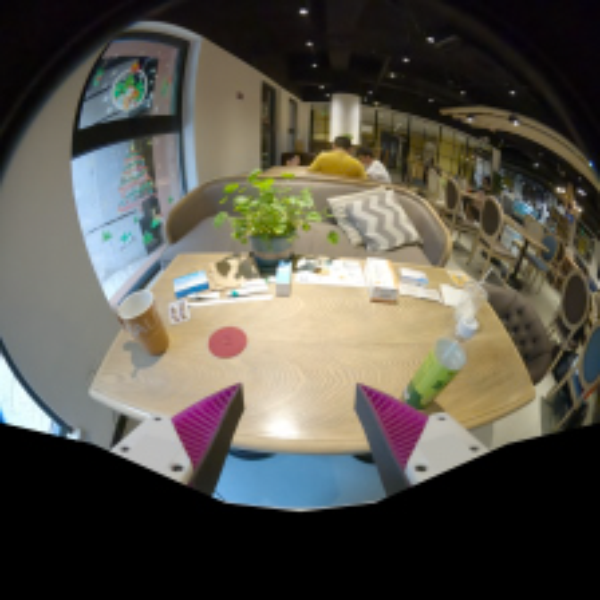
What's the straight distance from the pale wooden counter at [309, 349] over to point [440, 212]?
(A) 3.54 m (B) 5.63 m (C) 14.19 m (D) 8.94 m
(A) 3.54 m
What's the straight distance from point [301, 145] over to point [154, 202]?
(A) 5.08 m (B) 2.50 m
(A) 5.08 m
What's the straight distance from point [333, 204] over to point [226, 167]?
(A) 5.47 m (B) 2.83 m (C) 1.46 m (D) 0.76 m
(C) 1.46 m
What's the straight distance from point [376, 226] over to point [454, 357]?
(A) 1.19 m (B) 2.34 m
(A) 1.19 m
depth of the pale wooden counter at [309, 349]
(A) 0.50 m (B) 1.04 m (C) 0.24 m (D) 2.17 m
(A) 0.50 m
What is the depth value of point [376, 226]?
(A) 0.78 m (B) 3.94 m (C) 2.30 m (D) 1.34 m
(D) 1.34 m
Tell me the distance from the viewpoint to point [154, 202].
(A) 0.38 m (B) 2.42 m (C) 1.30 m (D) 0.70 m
(C) 1.30 m
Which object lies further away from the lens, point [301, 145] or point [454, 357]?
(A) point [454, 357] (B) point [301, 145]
(B) point [301, 145]
